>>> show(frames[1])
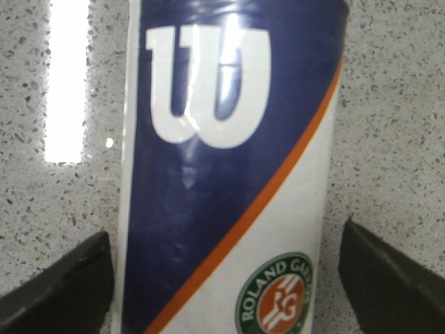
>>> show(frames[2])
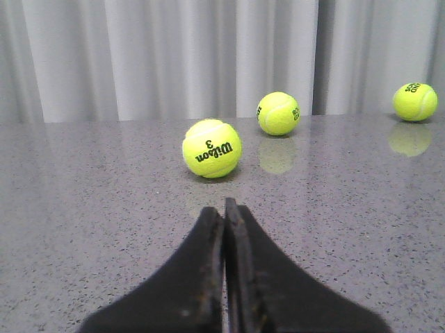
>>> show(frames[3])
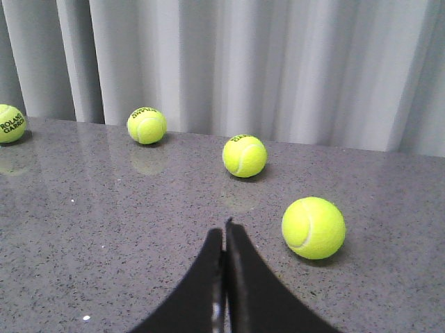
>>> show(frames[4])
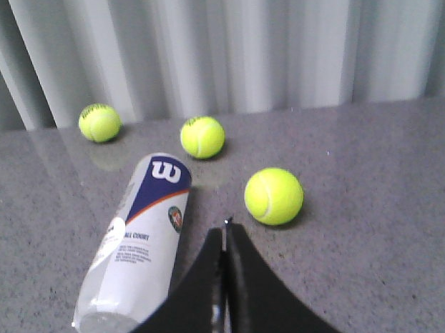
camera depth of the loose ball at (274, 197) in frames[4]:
38 centimeters
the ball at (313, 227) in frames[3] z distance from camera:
35 centimeters
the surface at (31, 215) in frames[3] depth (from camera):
43 centimeters
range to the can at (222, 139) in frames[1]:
8 centimeters
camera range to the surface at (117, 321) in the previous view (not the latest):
30 centimeters
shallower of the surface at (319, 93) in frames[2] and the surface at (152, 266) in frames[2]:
The surface at (152, 266) in frames[2]
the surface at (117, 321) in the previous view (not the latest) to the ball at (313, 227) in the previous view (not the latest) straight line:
20 centimeters
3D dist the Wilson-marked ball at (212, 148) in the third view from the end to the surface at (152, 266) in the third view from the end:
15 centimeters
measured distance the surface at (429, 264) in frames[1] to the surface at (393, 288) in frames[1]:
14 centimeters
